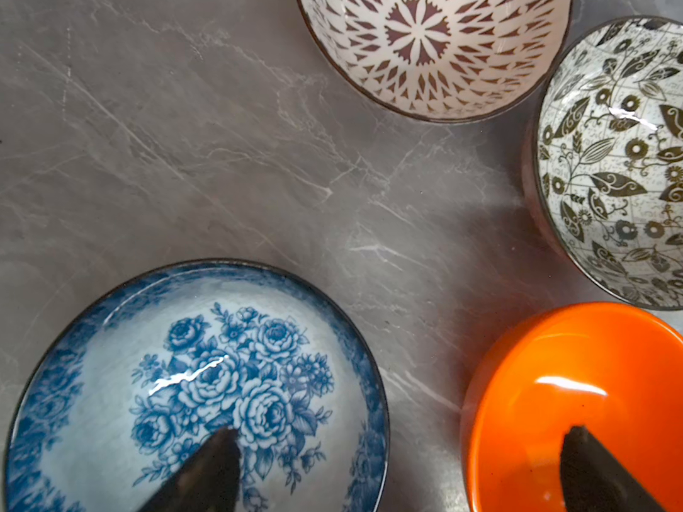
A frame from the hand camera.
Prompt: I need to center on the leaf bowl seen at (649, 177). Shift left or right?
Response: right

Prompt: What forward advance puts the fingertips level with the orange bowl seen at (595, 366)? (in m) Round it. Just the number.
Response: 0.08

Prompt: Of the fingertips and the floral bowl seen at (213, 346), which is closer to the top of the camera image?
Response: the floral bowl seen at (213, 346)

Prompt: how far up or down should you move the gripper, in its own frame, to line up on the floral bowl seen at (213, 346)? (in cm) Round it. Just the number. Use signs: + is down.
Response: 4

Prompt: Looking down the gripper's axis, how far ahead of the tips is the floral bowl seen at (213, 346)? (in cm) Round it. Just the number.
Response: 8

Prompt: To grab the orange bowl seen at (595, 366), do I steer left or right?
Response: right

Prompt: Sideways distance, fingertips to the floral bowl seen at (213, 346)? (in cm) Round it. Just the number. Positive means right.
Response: -8

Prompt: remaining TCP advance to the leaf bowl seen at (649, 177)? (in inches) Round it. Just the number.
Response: 6

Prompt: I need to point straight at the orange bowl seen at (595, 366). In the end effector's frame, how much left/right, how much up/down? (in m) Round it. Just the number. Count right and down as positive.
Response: (0.09, 0.06)

